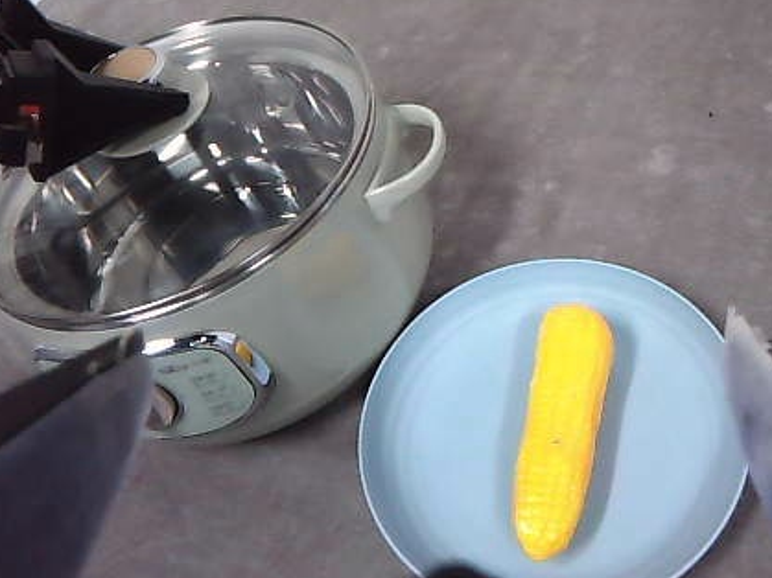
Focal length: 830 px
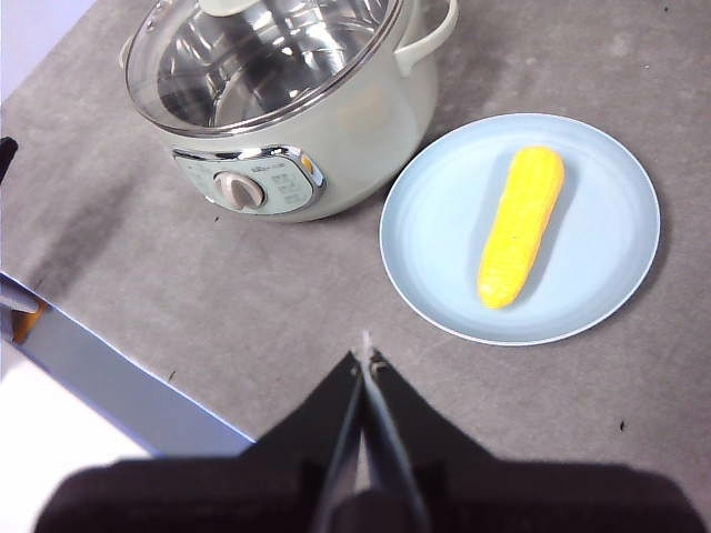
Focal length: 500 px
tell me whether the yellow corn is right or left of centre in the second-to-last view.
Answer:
right
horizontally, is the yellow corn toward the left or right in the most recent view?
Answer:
right
